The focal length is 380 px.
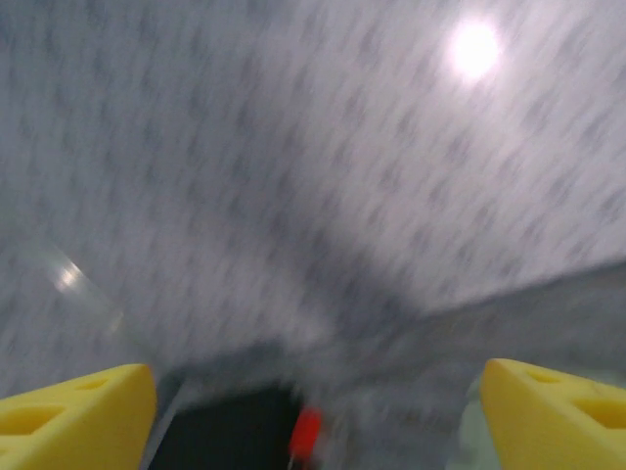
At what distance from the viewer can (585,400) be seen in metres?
0.07

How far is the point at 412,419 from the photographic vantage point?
1.902 ft

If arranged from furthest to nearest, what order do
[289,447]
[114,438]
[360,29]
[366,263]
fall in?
[366,263] → [289,447] → [360,29] → [114,438]

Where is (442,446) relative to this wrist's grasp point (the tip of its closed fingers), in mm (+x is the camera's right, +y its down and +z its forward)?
(176, 256, 430)

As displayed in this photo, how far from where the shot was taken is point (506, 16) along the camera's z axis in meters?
0.50

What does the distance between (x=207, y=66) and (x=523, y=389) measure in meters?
0.61

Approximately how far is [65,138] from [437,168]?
669 millimetres

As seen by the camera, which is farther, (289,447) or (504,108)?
(289,447)

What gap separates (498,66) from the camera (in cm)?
53.4

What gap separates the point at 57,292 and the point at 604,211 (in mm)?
1130

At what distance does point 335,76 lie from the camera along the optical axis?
57.6 cm

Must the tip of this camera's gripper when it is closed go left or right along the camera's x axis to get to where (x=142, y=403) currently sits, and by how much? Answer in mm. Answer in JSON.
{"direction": "left", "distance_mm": 41}

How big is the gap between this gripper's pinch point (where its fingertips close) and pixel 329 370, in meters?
0.70

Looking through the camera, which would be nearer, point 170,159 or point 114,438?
point 114,438

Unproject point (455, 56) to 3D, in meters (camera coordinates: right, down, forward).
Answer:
(0.199, -0.253, 0.536)

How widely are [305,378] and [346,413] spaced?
0.463 feet

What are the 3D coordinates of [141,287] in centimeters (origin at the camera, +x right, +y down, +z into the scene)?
(-40.6, 12.2, 89.2)

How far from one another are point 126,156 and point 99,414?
71.7 centimetres

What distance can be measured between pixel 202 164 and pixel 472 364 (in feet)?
1.87

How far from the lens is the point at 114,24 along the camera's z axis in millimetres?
568

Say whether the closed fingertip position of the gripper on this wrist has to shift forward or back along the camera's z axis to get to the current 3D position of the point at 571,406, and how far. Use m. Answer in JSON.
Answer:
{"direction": "back", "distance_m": 0.026}

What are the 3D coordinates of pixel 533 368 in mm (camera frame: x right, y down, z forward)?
(48, 29, 83)

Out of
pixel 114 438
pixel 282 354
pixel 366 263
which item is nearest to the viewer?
pixel 114 438

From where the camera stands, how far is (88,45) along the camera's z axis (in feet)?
1.95

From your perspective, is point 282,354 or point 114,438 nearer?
point 114,438

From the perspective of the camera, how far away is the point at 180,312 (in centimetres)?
91.7

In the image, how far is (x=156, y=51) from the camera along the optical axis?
1.887 ft
